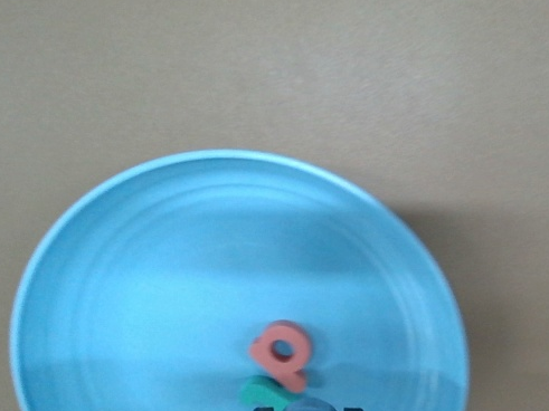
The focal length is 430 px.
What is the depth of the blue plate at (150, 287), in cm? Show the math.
Real size: about 18.7 cm
Edges: (12, 329), (456, 307)
Apparent size = sqrt((456 - 12)^2 + (329 - 307)^2) = 445 px
Depth = focal length * real size / apparent size = 430 * 18.7 / 445 = 18.1 cm
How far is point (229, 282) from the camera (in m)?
0.198
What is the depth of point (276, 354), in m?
0.204
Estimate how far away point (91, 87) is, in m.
0.183
